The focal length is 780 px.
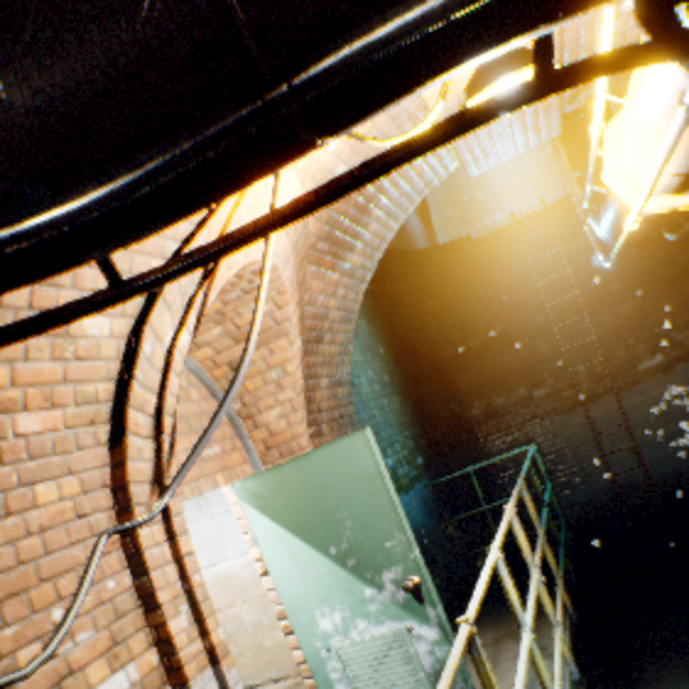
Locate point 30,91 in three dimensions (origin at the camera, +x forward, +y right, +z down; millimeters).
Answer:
(1285, -474, -363)

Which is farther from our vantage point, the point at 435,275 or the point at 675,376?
the point at 435,275

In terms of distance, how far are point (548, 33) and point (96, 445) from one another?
101 inches

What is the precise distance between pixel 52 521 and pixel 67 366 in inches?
24.4

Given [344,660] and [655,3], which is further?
[344,660]

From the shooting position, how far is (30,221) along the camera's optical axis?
47.7 inches

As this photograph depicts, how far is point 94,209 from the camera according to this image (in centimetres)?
122

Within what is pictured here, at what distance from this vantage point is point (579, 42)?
213 inches

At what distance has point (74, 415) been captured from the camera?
3228 millimetres

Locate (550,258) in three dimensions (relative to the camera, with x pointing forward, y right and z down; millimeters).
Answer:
(11262, 2811, -1061)

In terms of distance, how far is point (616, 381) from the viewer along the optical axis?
11.0 m

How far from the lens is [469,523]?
11010 millimetres

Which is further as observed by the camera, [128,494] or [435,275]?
[435,275]

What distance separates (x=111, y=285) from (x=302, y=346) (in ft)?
13.1

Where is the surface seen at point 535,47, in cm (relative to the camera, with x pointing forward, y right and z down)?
(155, 34, -51)

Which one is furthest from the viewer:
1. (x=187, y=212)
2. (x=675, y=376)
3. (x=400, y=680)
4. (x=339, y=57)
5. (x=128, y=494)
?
(x=675, y=376)

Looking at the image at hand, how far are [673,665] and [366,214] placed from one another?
490cm

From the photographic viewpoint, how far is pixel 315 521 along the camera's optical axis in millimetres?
4940

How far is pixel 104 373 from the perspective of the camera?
344cm

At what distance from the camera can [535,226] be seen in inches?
446

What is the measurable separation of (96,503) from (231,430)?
2.15 m

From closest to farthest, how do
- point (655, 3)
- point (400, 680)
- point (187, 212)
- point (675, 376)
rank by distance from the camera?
point (187, 212), point (655, 3), point (400, 680), point (675, 376)

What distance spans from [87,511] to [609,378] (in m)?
8.84
